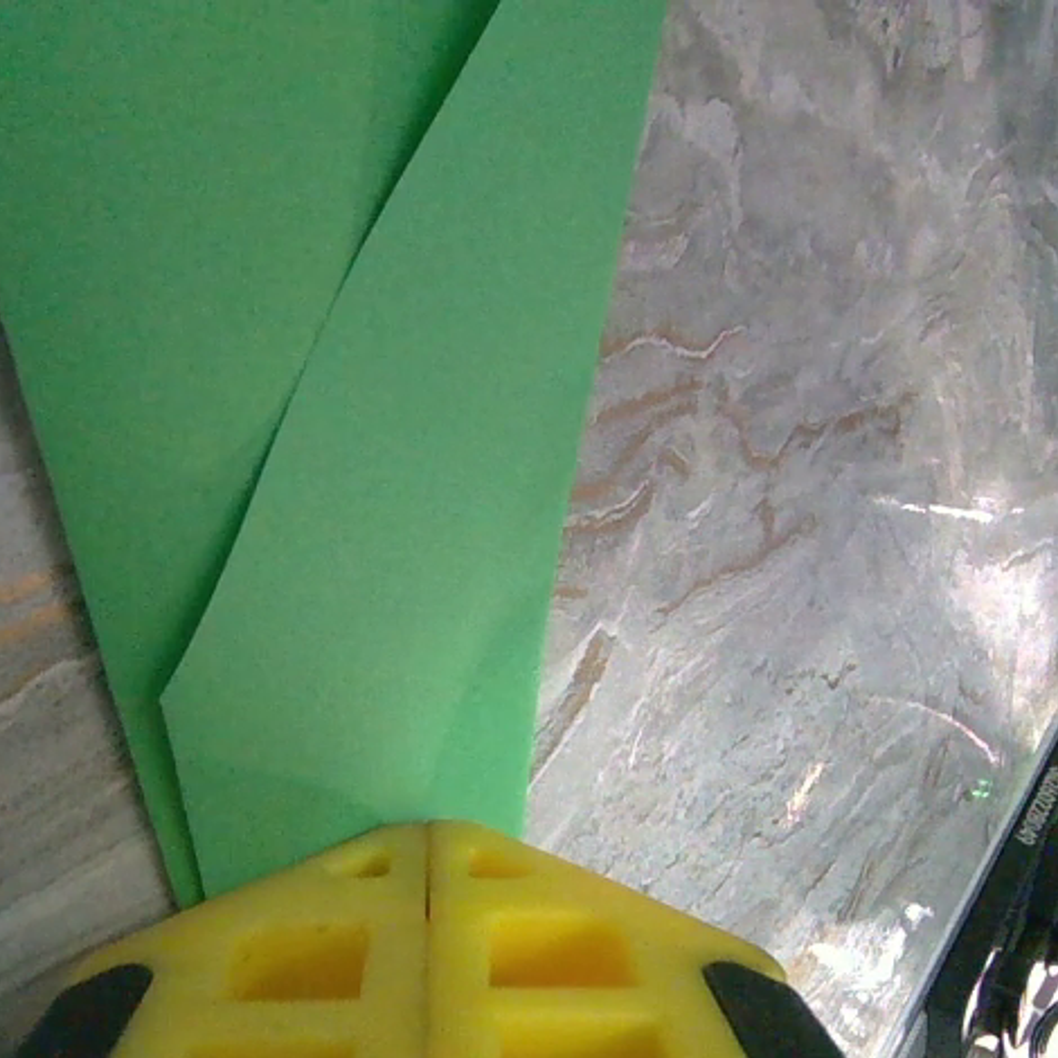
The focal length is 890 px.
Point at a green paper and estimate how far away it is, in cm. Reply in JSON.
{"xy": [354, 687], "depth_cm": 8.2}
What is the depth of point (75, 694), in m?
0.066
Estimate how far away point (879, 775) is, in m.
0.202
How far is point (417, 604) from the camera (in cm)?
8.6
